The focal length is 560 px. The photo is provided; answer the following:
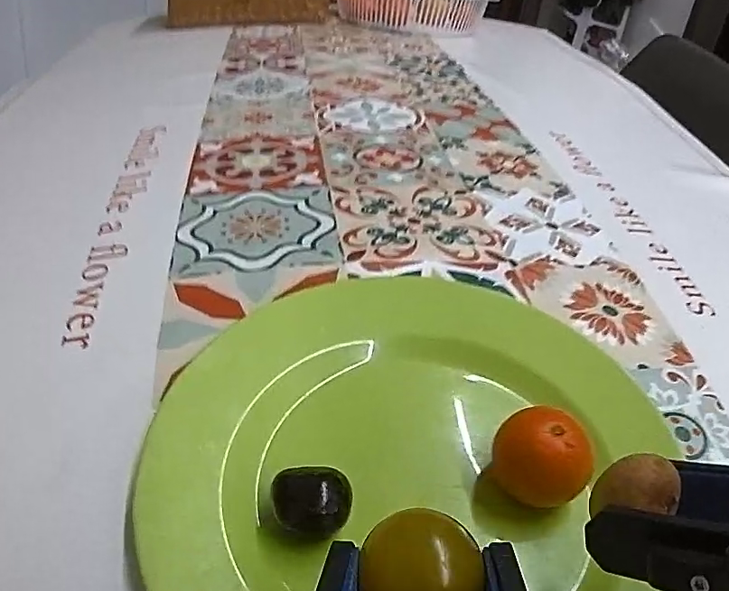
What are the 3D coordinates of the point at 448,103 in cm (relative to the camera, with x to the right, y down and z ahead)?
(8.0, -20.0, 54.2)

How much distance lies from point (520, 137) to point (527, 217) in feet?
0.509

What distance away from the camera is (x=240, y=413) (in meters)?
0.212

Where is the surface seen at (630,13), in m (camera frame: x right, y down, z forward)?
(0.962, -1.152, 1.781)

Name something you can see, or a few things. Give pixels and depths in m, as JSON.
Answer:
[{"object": "small glossy dark fruit", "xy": [312, 500], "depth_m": 0.172}, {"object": "bright orange mandarin", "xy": [542, 455], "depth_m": 0.182}, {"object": "round lime-green plastic plate", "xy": [247, 435], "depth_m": 0.207}, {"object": "round yellow-green fruit", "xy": [423, 570], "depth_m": 0.096}]

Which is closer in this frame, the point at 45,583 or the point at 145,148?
the point at 45,583

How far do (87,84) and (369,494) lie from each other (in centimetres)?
60.8

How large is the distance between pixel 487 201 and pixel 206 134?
23.6cm

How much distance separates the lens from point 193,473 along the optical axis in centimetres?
18.6

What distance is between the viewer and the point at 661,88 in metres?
0.708

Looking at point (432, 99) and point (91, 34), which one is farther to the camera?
point (91, 34)

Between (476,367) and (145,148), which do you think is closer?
(476,367)

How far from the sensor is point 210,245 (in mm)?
322

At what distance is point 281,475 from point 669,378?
0.703 ft

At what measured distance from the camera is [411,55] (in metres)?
0.682

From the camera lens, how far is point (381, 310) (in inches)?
10.21

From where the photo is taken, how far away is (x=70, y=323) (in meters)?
0.267

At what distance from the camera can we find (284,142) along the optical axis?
0.437 meters
